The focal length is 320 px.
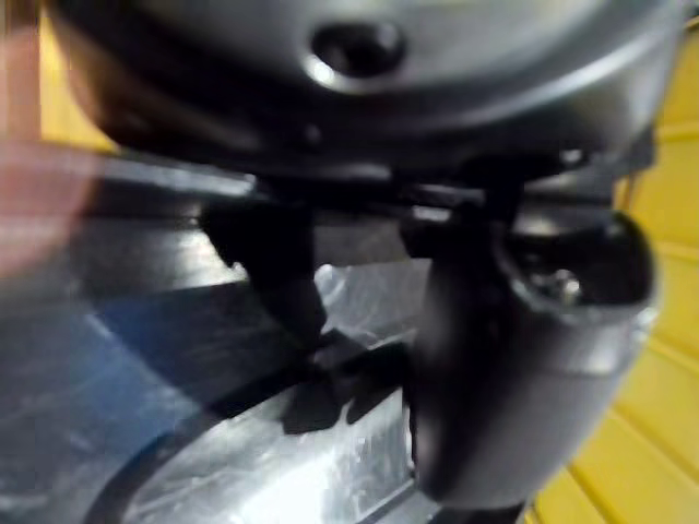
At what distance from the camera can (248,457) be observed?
0.094 metres

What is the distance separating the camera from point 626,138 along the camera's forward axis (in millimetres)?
52

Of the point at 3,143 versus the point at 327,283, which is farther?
the point at 327,283

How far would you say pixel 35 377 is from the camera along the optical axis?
74mm

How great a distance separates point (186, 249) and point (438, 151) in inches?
2.76

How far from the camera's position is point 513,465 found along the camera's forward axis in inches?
2.63

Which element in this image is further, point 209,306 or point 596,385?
point 209,306

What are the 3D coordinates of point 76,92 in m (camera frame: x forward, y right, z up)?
(0.067, -0.059, 0.039)

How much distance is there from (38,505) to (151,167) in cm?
7.8

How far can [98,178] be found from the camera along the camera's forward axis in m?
0.067

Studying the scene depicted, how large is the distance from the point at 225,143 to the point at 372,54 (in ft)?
0.095

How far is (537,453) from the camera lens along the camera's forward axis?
0.064 metres

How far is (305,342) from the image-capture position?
0.367 feet

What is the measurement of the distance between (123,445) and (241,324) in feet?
0.137

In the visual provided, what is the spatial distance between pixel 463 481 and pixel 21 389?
0.101 m

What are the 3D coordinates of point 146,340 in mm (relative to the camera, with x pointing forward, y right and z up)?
(90, -59, -17)

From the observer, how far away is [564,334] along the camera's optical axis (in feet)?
0.160

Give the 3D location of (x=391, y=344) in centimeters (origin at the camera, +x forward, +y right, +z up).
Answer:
(11.4, 1.0, -2.3)

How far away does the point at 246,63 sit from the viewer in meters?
0.048

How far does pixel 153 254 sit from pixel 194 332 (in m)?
0.025

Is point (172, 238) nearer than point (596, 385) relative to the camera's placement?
No
